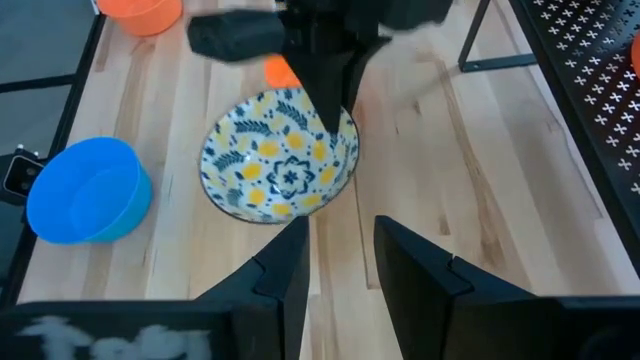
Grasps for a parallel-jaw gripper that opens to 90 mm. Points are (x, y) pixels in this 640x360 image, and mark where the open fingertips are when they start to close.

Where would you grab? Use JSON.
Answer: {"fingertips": [[102, 200], [143, 146]]}

